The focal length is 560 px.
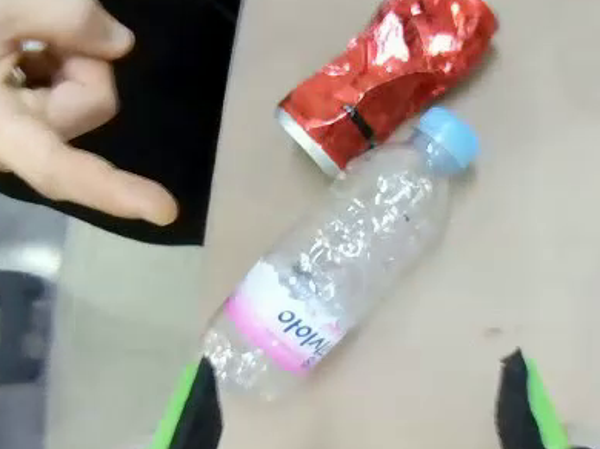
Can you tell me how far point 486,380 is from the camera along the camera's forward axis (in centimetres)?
25.0

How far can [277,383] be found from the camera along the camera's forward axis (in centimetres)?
26.5

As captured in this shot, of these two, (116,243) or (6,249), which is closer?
(116,243)

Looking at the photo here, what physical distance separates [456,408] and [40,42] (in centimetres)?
25.7

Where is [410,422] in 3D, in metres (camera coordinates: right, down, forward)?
(0.053, 0.097, 0.259)

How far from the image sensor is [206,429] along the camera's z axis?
12.7 centimetres

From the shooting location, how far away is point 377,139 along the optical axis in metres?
0.292

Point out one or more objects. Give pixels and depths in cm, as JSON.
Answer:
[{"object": "red can", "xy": [391, 62], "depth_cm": 27.7}, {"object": "labelled bottle", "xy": [345, 254], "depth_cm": 25.7}]

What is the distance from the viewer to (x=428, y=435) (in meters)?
0.253

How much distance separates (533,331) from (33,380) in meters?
1.671

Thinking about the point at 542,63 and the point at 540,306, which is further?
the point at 542,63

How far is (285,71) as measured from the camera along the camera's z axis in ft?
1.136

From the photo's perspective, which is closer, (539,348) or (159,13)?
(539,348)

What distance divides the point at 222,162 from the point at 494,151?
164 millimetres

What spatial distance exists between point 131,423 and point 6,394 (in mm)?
552

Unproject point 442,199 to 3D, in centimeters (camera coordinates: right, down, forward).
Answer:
(7.0, -1.3, 26.9)

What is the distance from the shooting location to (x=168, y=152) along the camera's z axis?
49.8 centimetres

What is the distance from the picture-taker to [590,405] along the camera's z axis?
227 millimetres
